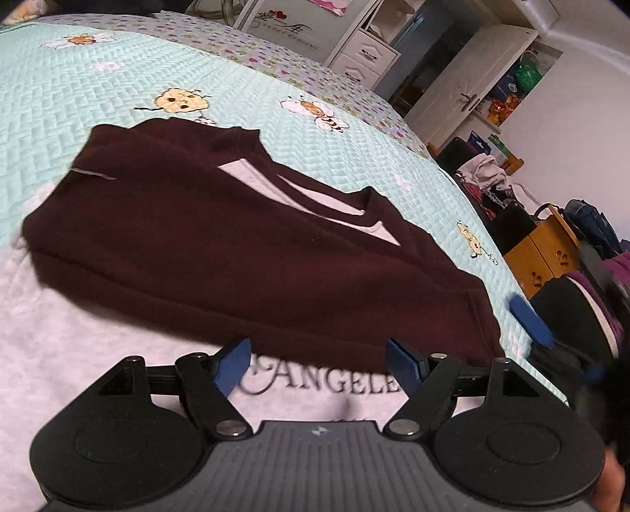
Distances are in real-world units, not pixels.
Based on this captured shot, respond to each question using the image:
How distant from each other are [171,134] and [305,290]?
0.182 meters

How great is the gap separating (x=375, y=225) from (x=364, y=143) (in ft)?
1.030

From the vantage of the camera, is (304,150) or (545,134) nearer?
(304,150)

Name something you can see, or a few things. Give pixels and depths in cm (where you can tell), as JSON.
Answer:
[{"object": "folded maroon sweater", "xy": [220, 252], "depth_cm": 18.1}, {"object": "pale grey garment", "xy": [59, 355]}, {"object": "mint quilted bedspread", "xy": [99, 91], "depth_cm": 24.5}, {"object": "wooden cabinet", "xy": [539, 252], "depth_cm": 103.3}]

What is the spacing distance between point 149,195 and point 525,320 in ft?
1.880

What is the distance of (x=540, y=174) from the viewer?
1513mm

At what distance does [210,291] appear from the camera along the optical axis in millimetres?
163

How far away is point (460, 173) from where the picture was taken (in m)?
1.573

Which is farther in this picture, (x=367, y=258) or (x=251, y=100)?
(x=251, y=100)

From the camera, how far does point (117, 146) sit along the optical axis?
0.544ft

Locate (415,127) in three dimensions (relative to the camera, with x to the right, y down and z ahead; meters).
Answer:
(0.993, -1.476, 2.624)

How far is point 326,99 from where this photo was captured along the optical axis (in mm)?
702

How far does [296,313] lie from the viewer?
0.618 ft

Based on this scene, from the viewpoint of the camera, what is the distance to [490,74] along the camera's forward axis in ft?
5.810

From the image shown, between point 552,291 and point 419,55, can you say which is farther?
point 419,55

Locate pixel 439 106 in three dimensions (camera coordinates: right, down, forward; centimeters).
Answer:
(117.1, -160.2, 234.5)

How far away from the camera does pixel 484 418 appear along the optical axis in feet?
0.186

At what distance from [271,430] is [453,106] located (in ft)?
9.378
